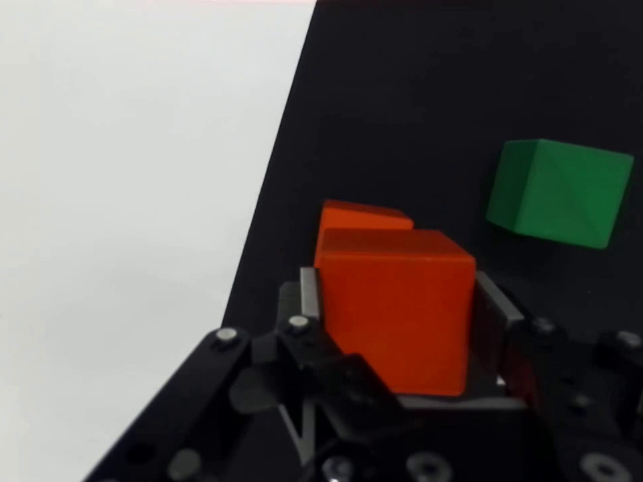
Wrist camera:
| camera-to-point at (277,59) distance (cm) | 28.3 |
| the point at (173,37) vs the point at (570,448) nearer | point at (570,448) |
| the point at (79,253) distance to camera (cm) | 30.8 |
